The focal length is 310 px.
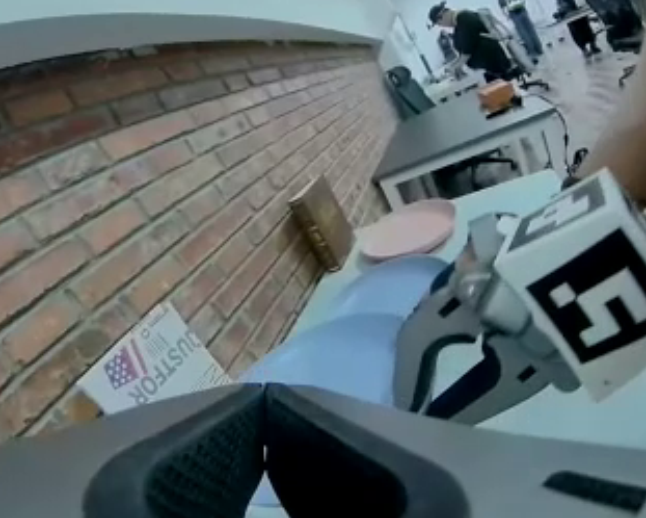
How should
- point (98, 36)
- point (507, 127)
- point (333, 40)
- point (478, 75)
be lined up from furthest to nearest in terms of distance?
point (478, 75) > point (333, 40) > point (507, 127) > point (98, 36)

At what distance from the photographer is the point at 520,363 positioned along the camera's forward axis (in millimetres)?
179

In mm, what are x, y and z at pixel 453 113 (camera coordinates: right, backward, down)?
(786, -1696, -826)

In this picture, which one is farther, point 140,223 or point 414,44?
point 414,44

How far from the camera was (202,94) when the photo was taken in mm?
643

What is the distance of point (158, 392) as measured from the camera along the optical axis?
1.250 feet

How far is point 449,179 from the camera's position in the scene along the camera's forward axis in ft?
8.996

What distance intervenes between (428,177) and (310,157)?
1828 millimetres

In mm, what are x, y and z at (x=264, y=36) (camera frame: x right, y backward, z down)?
(-163, -845, -709)

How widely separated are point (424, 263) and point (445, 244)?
3.65 inches

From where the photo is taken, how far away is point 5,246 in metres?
0.277

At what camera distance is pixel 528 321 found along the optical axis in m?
0.144

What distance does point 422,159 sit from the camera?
1.336 meters

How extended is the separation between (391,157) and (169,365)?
146.5 cm

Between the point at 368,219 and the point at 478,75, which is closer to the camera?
the point at 368,219

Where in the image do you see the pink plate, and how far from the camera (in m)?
[408,231], 0.810 m

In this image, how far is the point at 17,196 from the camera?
29.6 centimetres

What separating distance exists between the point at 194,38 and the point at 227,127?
23.1 cm
